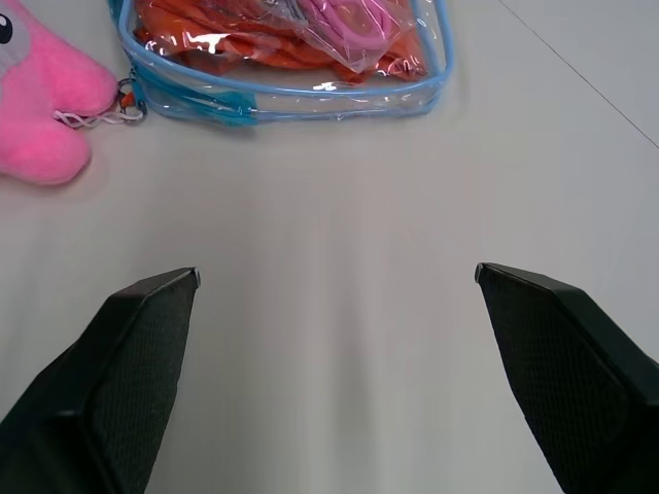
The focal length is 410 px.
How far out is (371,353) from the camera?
0.660 feet

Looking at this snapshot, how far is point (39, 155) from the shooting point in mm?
186

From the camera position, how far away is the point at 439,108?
269 mm

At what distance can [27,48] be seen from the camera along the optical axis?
18.7cm

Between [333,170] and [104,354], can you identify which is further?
[333,170]

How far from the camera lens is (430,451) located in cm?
18.1

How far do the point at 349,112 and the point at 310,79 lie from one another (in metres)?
0.034

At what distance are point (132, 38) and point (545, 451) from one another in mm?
241

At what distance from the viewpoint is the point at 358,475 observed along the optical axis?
0.587ft

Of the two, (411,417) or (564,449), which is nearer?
(564,449)

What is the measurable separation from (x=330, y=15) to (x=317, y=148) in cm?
7.5

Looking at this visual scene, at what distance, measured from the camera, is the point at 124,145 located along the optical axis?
23.8cm

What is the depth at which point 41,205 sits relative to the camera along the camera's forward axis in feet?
0.706

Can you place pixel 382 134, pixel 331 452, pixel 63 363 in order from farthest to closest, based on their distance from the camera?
pixel 382 134, pixel 331 452, pixel 63 363

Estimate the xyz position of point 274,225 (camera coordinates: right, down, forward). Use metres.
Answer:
(-0.028, -0.011, 0.226)

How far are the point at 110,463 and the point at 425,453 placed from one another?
15.6 centimetres

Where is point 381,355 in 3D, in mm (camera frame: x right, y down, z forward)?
(28, 54, 201)

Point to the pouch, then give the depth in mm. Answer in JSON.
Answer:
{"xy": [289, 62], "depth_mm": 244}
